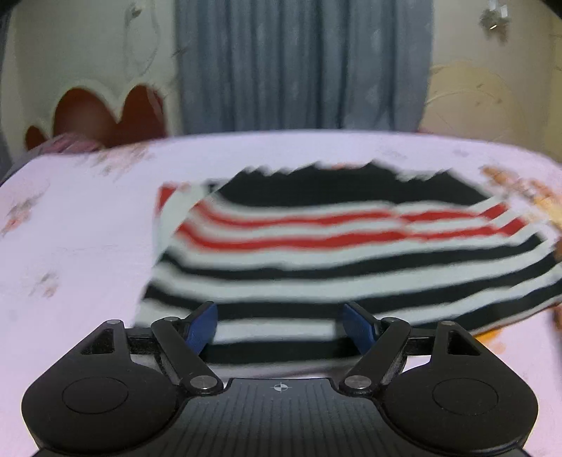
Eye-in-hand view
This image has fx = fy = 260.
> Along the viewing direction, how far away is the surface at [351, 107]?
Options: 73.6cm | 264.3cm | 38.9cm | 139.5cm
139.5cm
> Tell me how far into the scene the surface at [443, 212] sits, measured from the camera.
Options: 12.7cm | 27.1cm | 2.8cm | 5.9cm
27.1cm
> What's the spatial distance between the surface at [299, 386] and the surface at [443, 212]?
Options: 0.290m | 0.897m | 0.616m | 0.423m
0.290m
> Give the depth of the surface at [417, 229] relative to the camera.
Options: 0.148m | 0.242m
0.242m
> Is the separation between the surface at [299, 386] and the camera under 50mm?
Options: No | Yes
No
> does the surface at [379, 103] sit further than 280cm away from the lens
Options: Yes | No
No
